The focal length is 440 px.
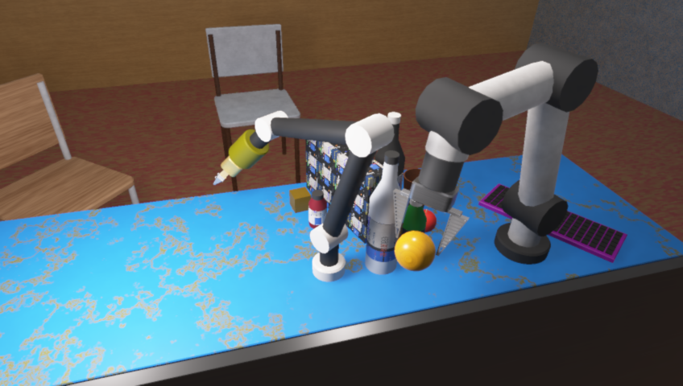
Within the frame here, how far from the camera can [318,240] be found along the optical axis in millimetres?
957

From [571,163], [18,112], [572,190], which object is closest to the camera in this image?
[572,190]

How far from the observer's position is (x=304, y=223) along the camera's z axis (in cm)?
118.2

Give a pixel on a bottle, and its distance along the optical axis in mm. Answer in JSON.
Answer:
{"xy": [316, 209], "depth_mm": 1127}

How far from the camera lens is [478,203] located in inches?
49.95

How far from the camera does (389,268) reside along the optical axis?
102.6 centimetres

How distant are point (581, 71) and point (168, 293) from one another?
92.9cm

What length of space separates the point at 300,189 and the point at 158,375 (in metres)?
0.743

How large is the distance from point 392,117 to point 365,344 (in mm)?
591

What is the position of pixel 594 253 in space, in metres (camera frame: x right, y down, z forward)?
(0.630, 0.152, 1.105)

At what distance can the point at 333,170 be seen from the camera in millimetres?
1144

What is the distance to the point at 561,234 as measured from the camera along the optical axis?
115.1 cm

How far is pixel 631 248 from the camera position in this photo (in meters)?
1.132

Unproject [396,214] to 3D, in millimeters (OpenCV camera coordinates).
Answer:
(109, 42, 874)

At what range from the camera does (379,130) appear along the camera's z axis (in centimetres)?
74.2

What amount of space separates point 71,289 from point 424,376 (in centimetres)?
77.9

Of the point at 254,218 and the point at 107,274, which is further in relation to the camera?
the point at 254,218

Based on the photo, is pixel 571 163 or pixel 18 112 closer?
pixel 571 163
